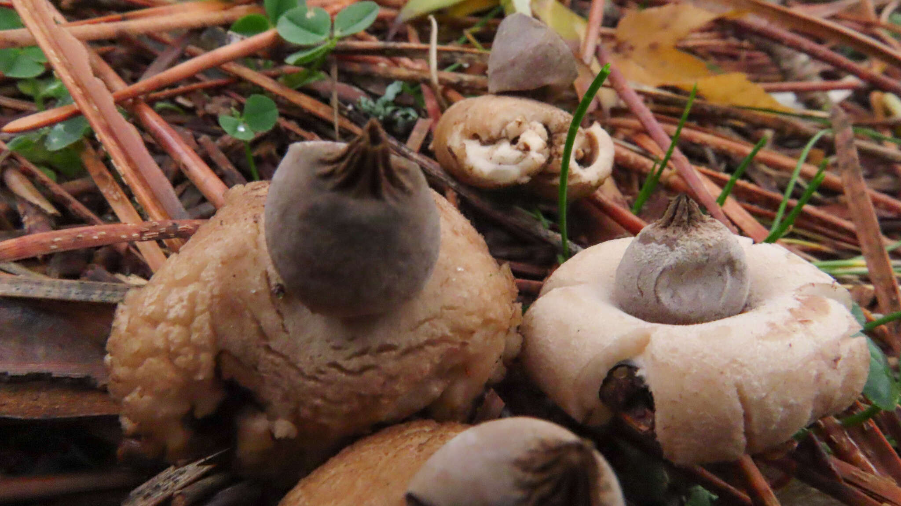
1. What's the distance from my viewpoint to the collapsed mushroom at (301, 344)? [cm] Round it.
That's 9cm.
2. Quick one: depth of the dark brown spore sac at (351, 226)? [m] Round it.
The camera is 0.08m from the dark brown spore sac at (351, 226).
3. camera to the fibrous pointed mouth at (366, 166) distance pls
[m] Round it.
That's 0.08m.
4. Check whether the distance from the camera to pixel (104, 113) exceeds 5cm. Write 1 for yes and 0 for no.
1
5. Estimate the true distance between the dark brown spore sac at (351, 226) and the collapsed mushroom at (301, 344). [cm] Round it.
The distance is about 2cm.
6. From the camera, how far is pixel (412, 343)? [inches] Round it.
It's roughly 4in from the lens.
